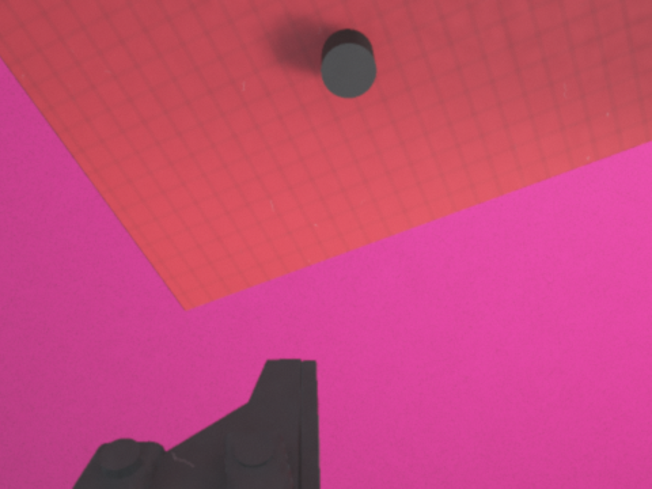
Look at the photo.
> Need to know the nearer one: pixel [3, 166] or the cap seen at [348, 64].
I'd say the cap seen at [348, 64].
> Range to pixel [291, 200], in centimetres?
Approximately 40.8 cm.
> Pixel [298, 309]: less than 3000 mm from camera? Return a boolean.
True
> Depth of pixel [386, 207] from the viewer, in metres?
0.410 m.
